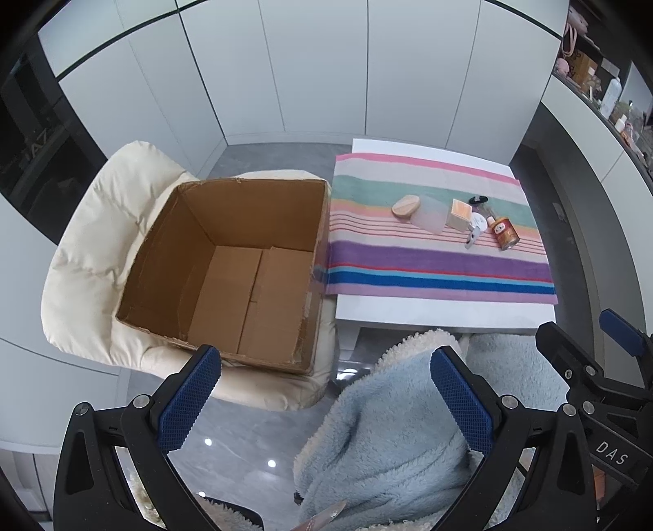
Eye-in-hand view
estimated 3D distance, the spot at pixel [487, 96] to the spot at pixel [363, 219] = 107.9 centimetres
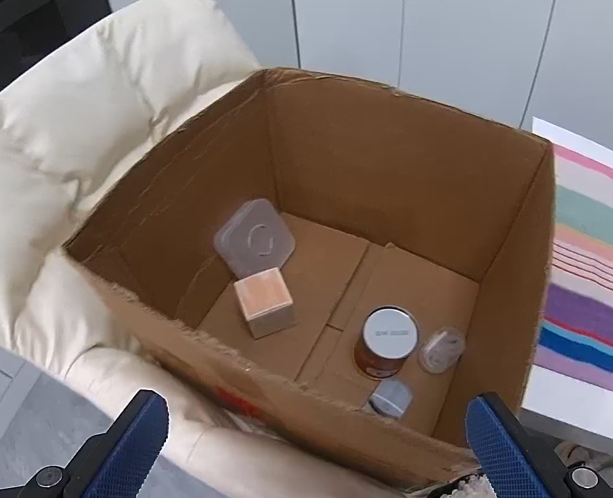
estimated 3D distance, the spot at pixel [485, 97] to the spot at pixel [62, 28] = 128.8 centimetres
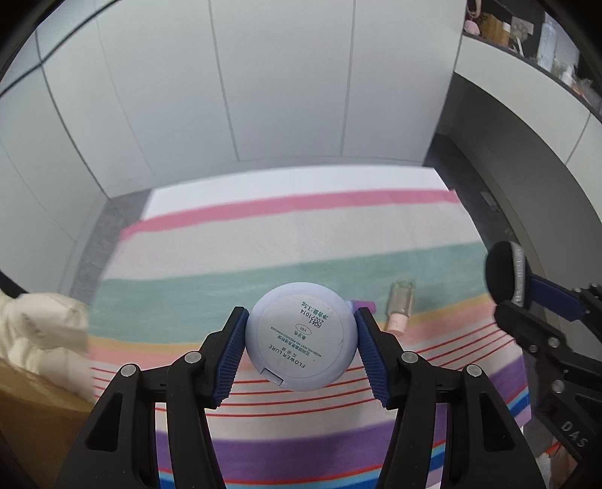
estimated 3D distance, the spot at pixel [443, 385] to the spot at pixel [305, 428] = 17.8 centimetres
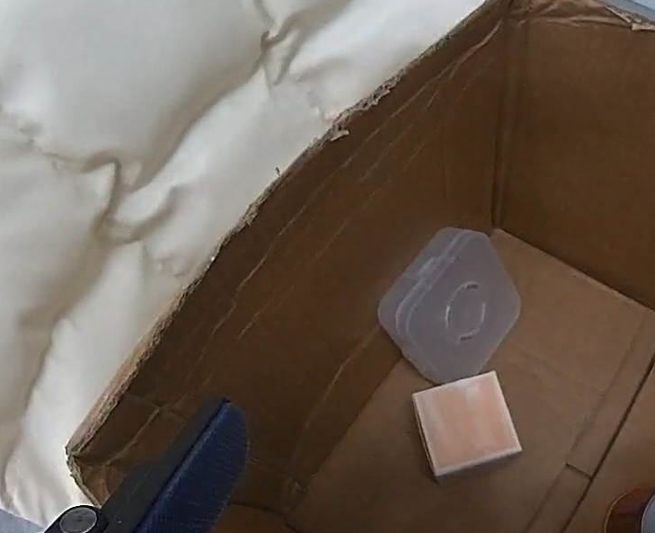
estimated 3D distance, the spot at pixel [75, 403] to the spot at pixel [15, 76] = 17.1 centimetres
